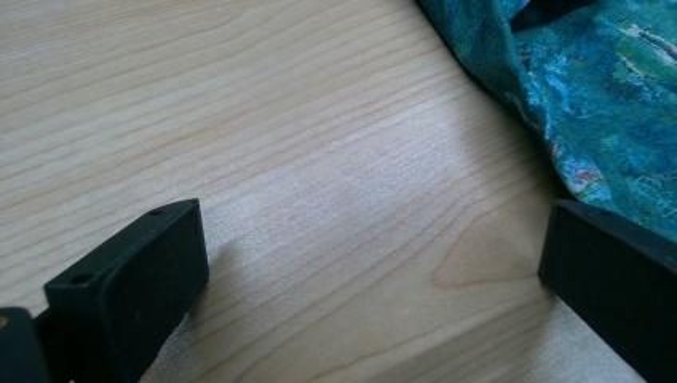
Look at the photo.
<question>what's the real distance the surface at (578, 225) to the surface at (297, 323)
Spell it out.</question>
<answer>seventy millimetres</answer>
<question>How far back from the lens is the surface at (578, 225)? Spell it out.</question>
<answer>seventy-three millimetres</answer>
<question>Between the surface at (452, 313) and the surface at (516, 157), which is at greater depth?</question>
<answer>the surface at (516, 157)</answer>
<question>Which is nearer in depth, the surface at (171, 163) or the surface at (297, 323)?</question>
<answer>the surface at (297, 323)</answer>
